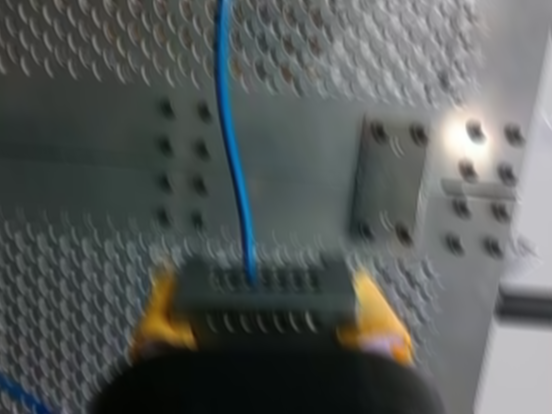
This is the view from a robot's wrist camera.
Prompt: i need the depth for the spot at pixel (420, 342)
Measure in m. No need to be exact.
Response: 0.45 metres.

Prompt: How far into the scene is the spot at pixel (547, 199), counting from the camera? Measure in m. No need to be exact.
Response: 0.46 metres.

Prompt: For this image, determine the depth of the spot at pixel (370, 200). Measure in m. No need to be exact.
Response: 0.42 metres.

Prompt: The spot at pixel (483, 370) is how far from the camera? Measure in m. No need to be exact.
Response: 0.45 metres.

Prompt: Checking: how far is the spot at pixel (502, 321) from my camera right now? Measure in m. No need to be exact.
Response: 0.47 metres.

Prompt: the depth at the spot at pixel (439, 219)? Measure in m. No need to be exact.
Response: 0.42 metres.

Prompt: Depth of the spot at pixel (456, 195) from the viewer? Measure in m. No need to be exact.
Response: 0.42 metres.

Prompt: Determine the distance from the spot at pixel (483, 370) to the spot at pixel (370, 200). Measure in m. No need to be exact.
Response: 0.18 metres.

